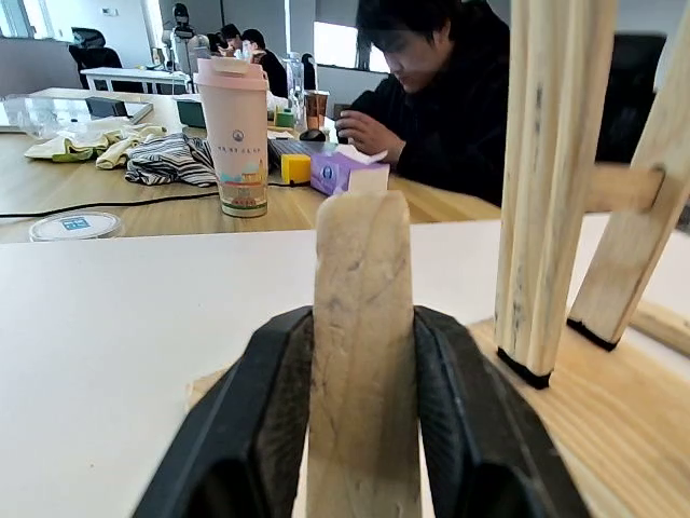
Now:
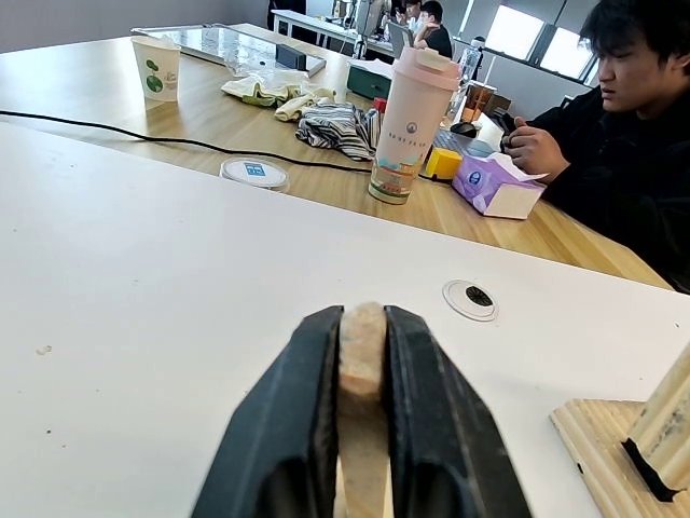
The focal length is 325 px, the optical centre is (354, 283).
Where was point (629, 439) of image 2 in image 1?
[498, 347]
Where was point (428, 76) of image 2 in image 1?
[231, 80]
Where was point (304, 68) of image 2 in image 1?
[125, 114]
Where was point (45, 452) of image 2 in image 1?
out of view
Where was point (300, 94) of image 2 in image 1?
[122, 138]
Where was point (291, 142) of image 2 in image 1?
[123, 187]
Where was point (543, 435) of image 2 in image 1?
hidden
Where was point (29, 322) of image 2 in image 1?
out of view
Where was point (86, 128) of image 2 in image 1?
out of view
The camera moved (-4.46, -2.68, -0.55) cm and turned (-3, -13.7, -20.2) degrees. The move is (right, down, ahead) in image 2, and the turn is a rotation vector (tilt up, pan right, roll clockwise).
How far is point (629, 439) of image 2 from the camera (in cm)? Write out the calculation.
Same point in image 1: (498, 347)
Lens distortion: small
Without the rotation = (498, 347) rotated by (3, 13.7, 20.2) degrees = (565, 403)
Shift in x = 565 - 629 = -64 px
Pixels from centre = 565 - 354 = 211 px
Depth = (focal length · move right - pixels from centre · move ahead) / shift = (325 · (-4.46) - 211 · (-0.55)) / (-64) = (-1449.5 - (-116.05)) / (-64) = -1333.45 / (-64) = 20.8 cm
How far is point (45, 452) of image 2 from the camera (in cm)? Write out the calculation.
Same point in image 1: out of view, so can't triangulate
Depth by eye ≈ 15.5 cm
